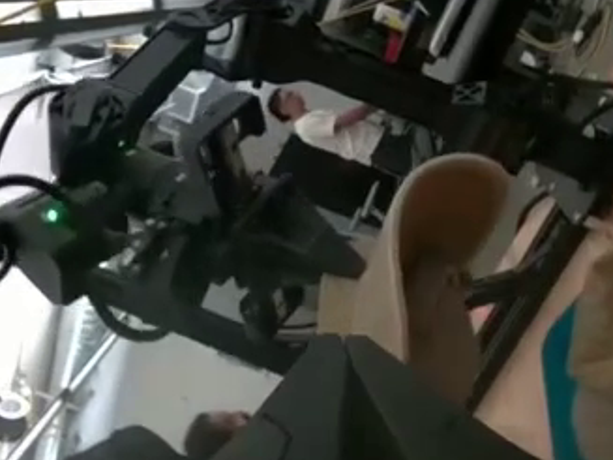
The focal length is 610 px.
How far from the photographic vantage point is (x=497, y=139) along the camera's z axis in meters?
0.61

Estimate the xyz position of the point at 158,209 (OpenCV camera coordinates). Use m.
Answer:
(-0.097, -0.013, 0.396)

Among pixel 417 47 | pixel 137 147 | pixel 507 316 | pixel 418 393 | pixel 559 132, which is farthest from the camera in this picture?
pixel 417 47

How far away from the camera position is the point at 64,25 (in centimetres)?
245.4

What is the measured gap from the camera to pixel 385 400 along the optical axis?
0.08 metres

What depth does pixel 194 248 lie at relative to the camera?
1.244 ft

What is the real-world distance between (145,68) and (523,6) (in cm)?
65.2

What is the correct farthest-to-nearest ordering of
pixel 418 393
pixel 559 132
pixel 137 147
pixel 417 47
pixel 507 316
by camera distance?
pixel 417 47
pixel 507 316
pixel 559 132
pixel 137 147
pixel 418 393

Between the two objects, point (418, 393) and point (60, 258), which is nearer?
point (418, 393)

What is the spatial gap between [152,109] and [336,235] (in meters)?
0.20

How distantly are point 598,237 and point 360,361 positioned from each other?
607 millimetres

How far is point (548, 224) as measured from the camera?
70.5cm

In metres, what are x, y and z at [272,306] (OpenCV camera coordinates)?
(-0.024, 0.054, 0.423)

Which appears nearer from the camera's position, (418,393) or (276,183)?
(418,393)

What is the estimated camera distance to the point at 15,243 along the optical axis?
401 millimetres

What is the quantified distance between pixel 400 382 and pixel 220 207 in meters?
0.29

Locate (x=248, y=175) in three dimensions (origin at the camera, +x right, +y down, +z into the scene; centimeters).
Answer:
(-3.6, -3.3, 37.1)

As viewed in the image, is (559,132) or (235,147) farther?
(559,132)

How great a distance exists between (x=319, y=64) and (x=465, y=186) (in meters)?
0.35

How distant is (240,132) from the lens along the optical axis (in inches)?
13.91

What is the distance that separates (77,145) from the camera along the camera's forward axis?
41.4 cm

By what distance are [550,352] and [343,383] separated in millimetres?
440

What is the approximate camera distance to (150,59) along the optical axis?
0.52 meters
